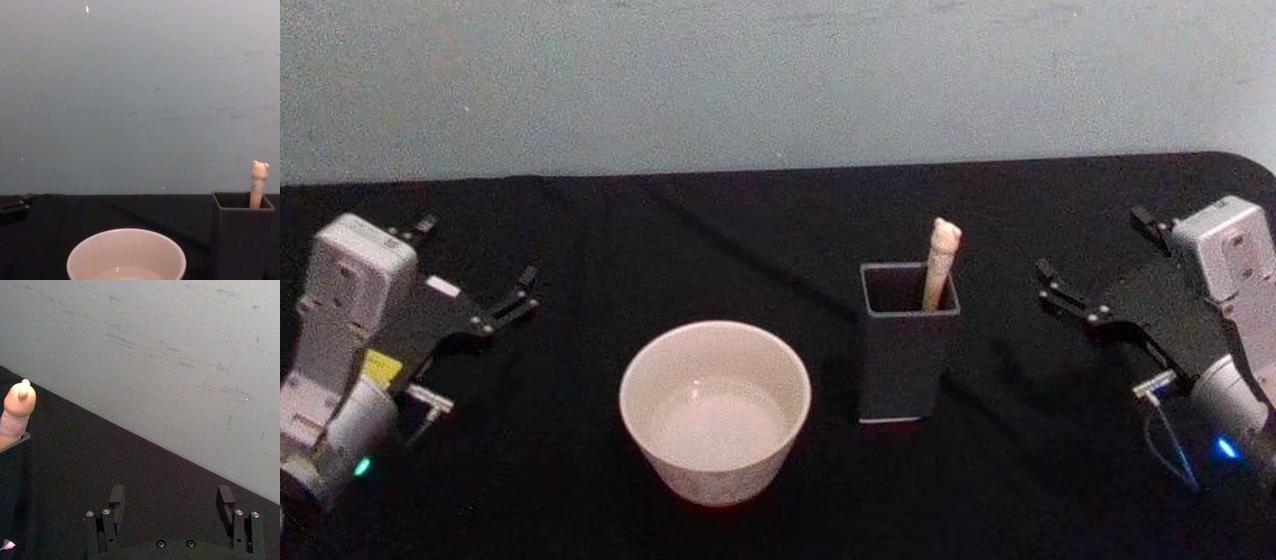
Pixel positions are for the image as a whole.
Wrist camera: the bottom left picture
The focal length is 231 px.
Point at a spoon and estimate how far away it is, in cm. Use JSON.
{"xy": [17, 414], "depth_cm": 14.2}
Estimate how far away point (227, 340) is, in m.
0.358
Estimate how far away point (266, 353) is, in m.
0.350
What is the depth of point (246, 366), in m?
0.364
